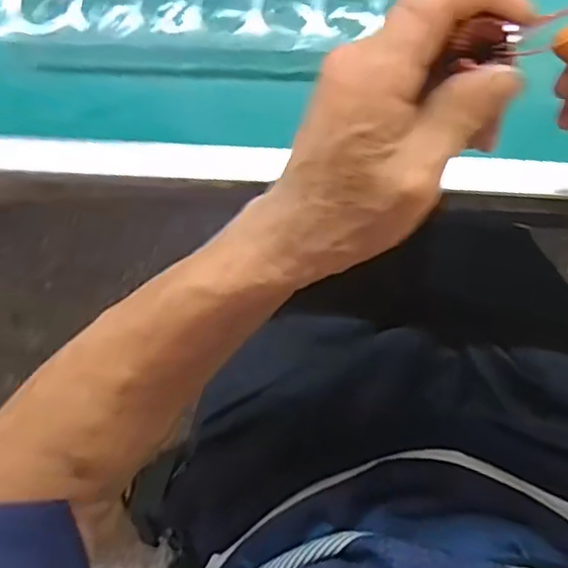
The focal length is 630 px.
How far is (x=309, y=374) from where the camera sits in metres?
0.431

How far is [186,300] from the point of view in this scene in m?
0.282

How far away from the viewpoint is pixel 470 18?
20.5cm

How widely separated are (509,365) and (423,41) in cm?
29.1

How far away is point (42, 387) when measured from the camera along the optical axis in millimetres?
326

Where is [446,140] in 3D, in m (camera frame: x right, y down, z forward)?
(0.060, -0.053, 0.220)

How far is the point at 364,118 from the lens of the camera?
20.9 centimetres

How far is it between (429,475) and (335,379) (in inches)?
3.23

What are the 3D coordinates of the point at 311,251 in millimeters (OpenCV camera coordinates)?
(12, -14, 247)

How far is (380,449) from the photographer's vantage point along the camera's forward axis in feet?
1.414

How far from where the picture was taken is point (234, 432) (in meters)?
0.447

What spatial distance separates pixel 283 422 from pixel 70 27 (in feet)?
0.883

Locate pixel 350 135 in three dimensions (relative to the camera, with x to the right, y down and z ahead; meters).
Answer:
(0.024, -0.052, 0.212)

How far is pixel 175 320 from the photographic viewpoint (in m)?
0.284

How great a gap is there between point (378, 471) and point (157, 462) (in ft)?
0.776

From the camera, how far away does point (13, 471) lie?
33.1 cm
